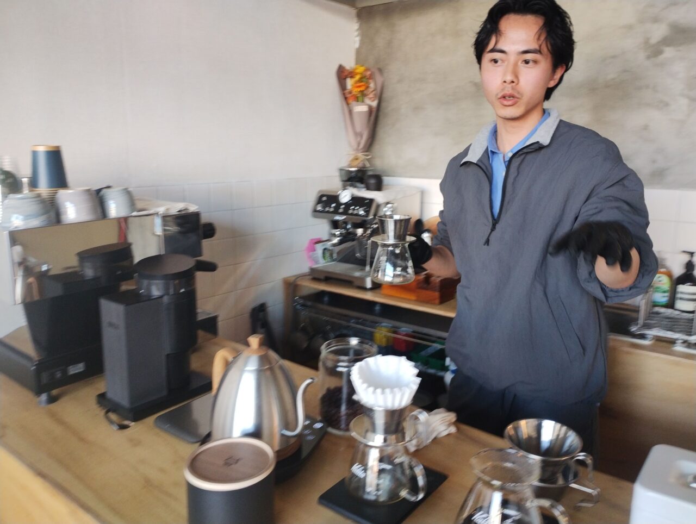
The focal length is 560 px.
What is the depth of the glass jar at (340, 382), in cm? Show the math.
Endpoints: (355, 337), (328, 430)
Physical size ≈ 19.2 cm
Apparent size = √((355 - 328)² + (430 - 337)²) = 97 px
Depth = focal length × physical size / apparent size = 560 × 19.2 / 97 = 110.8 cm
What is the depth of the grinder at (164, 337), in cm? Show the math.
Endpoints: (158, 254), (158, 412)
Physical size ≈ 34.2 cm
Apparent size = 412 - 254 = 158 px
Depth = focal length × physical size / apparent size = 560 × 34.2 / 158 = 121.2 cm
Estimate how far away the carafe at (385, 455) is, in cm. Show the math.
Endpoints: (409, 406), (409, 501)
Physical size ≈ 14.8 cm
Apparent size = 501 - 406 = 95 px
Depth = focal length × physical size / apparent size = 560 × 14.8 / 95 = 87.2 cm
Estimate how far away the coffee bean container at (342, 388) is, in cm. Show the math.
Endpoints: (356, 337), (330, 431)
Physical size ≈ 19.2 cm
Apparent size = √((356 - 330)² + (431 - 337)²) = 98 px
Depth = focal length × physical size / apparent size = 560 × 19.2 / 98 = 109.7 cm
